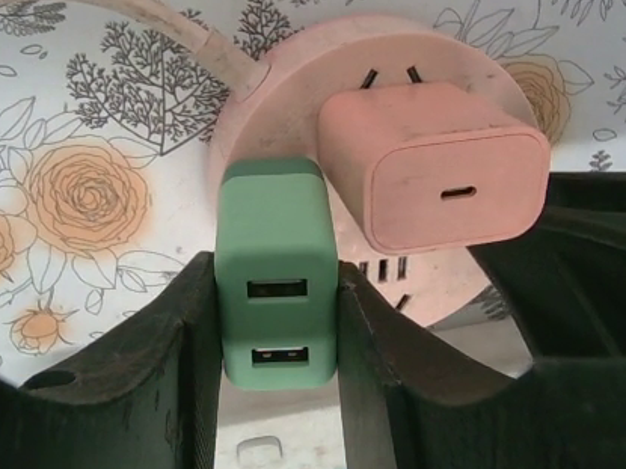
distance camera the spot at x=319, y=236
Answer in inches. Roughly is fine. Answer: approx. 5 in
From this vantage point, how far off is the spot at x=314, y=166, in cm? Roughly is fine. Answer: approx. 15 cm
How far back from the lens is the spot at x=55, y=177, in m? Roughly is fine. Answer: approx. 0.18 m
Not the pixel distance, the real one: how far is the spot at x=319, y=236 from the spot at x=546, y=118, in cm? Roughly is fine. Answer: approx. 12 cm
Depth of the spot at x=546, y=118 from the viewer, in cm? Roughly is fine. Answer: approx. 21 cm
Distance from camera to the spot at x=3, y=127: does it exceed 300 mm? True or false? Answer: false
